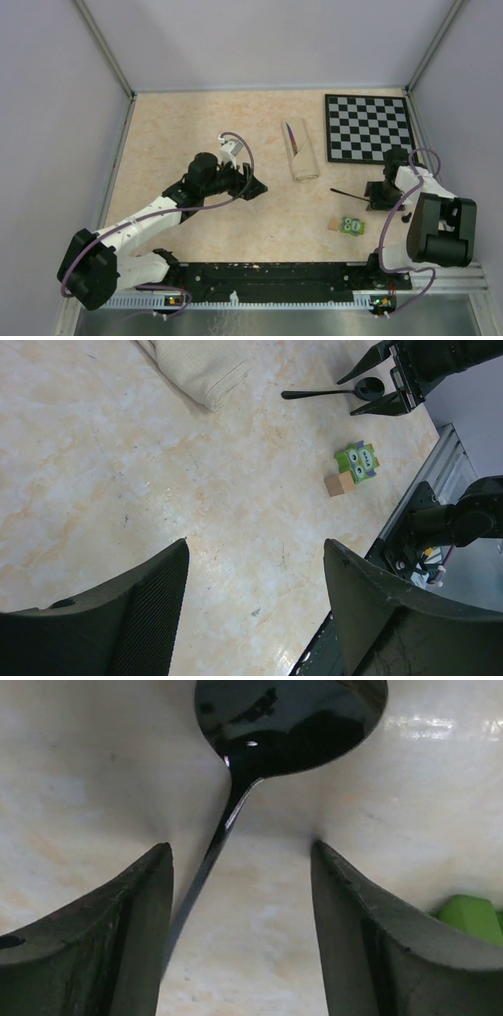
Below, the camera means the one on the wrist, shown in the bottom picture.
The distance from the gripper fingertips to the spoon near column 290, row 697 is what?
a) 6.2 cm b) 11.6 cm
a)
